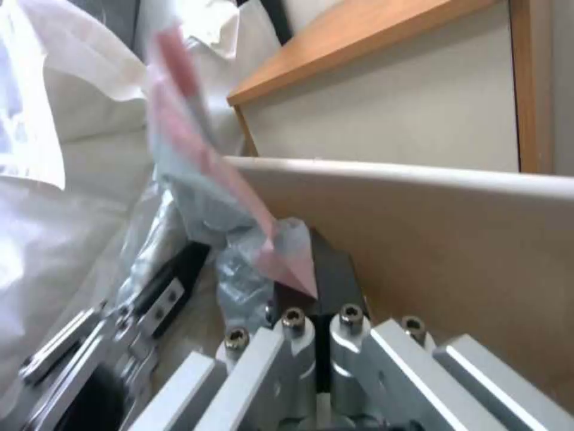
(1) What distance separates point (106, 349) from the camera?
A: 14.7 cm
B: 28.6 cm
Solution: A
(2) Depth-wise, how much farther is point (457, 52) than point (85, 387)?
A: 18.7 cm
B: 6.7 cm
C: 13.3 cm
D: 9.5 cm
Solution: C
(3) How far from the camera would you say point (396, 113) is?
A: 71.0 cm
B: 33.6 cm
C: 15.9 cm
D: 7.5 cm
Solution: B
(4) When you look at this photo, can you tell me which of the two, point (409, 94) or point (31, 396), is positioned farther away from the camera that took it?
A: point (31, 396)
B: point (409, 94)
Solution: B
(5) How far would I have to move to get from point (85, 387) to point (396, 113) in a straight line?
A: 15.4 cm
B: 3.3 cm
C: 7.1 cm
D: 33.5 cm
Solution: D
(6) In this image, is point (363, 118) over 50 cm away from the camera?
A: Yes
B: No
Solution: B
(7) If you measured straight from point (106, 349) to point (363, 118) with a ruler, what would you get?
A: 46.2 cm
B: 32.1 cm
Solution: B
